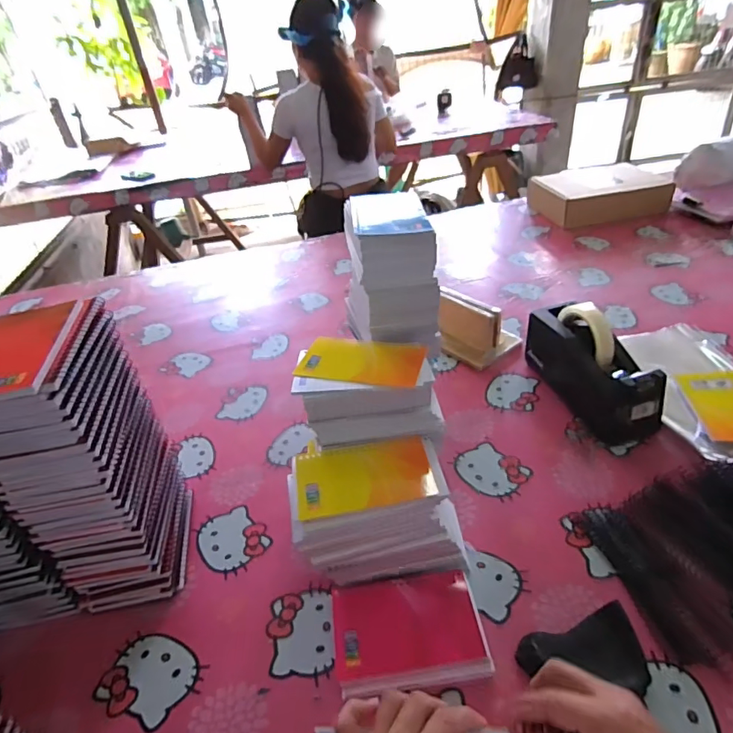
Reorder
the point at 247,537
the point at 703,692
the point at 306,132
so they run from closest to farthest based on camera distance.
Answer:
the point at 703,692, the point at 247,537, the point at 306,132

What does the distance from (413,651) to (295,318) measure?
0.64 meters

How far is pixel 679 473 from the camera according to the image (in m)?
0.56

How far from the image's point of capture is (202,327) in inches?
37.84

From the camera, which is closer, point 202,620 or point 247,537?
point 202,620

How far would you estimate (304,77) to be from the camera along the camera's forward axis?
5.320ft

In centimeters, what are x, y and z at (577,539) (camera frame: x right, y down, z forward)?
(22.2, 18.1, 50.8)

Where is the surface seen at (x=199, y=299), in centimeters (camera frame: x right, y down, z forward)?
(-37.3, -15.0, 106.5)

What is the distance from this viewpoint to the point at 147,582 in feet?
1.60

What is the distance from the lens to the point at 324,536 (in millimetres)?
438

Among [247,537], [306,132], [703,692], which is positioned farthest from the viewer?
[306,132]

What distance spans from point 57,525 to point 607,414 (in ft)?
1.98

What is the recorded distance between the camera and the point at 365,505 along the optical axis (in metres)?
0.45

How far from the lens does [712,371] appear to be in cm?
67.9

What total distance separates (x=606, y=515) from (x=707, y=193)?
1081 millimetres

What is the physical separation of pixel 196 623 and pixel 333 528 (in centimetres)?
18.3

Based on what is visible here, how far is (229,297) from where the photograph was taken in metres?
1.03

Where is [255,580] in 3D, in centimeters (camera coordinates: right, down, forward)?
(-11.8, 22.7, 51.1)

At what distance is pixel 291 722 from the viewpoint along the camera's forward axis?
1.337 ft

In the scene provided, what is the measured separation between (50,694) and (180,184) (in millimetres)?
1957

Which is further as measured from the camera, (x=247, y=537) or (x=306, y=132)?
(x=306, y=132)

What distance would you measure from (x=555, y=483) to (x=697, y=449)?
0.560ft

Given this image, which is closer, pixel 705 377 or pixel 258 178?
pixel 705 377
